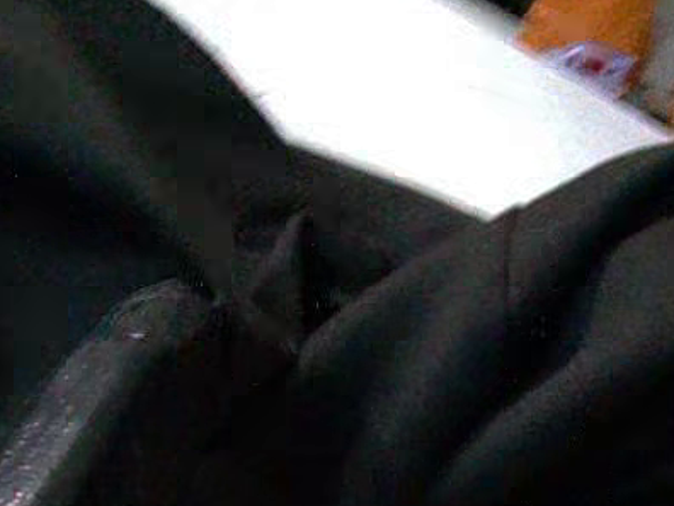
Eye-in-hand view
Need to know the nearer one: the surface at (479, 413) or the surface at (417, 140).
surface at (479, 413)
How far off is the surface at (479, 413) from the black garment located at (531, 382), in centimeters? Leave out the unit.
0.9
Need depth of the surface at (668, 237) from the camera. Give it in centimeters. Leave out the unit.
9.8
Tell me how far into the scene the surface at (31, 304) sits, measured from the camera. Give it in centimeters. Leave out the unit.
10.4
How far away does the surface at (399, 498) sit from the point where this was shot, in centimeters? Leave out the unit.
10.2
In the actual world, the surface at (22, 51) is how far from the surface at (417, 140), in centimeters? Leave out the unit.
33.8
From where this photo was taken, how far away is the black garment located at (531, 382), in centimeters? Leave out the unit.
10.1
